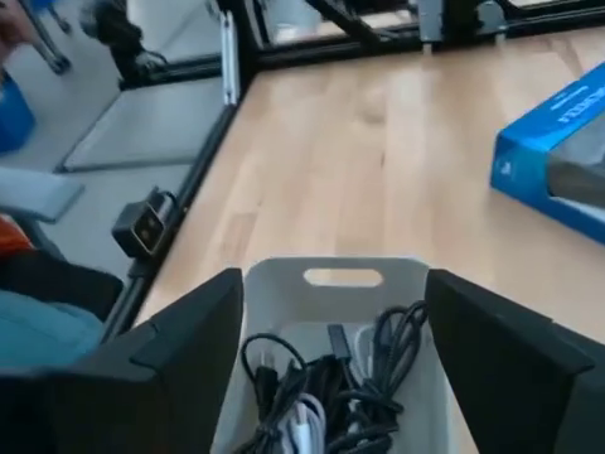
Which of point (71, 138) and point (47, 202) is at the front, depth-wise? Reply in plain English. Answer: The closer one is point (47, 202).
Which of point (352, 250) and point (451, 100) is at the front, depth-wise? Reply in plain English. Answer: The closer one is point (352, 250).
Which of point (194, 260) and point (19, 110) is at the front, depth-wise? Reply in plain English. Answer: The closer one is point (194, 260).
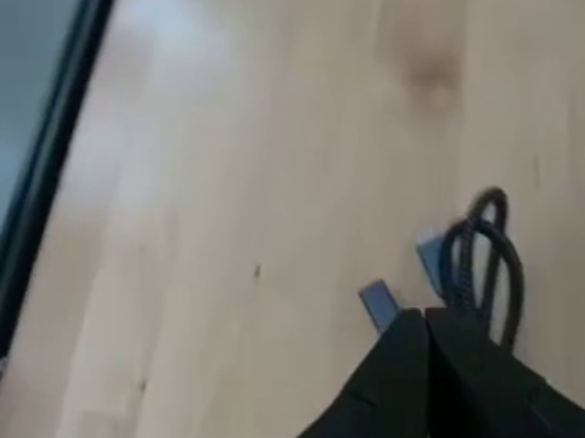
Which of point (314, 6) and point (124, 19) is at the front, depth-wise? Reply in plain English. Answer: The closer one is point (314, 6).
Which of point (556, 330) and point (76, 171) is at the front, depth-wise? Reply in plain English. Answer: The closer one is point (556, 330).
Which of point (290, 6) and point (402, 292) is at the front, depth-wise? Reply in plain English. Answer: The closer one is point (402, 292).
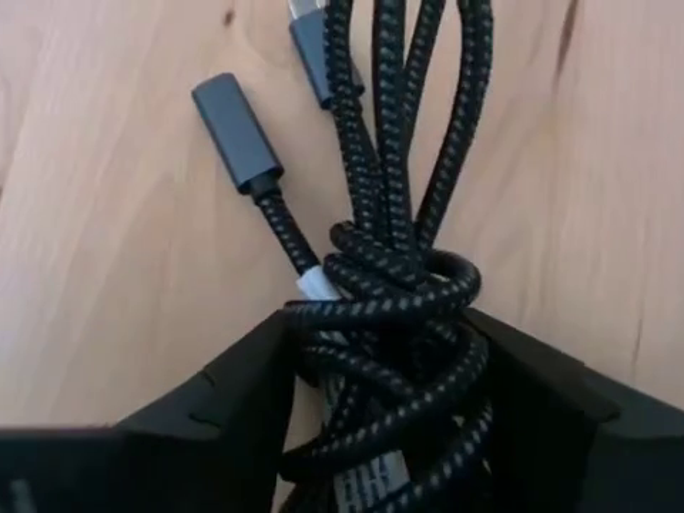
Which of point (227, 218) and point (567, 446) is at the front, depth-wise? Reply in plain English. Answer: The closer one is point (567, 446).
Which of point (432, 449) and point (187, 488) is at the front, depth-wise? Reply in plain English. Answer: The closer one is point (187, 488).
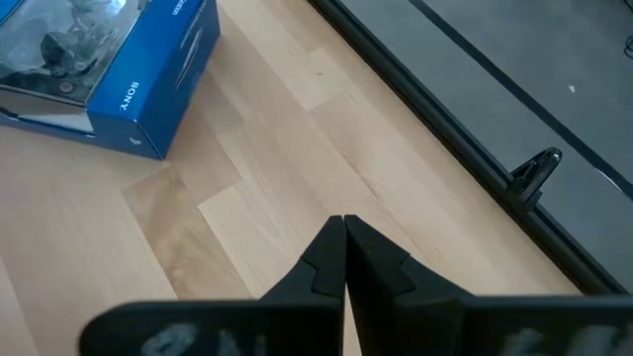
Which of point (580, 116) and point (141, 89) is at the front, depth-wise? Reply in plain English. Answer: The closer one is point (141, 89).
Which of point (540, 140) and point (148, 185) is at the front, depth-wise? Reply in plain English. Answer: The closer one is point (148, 185).
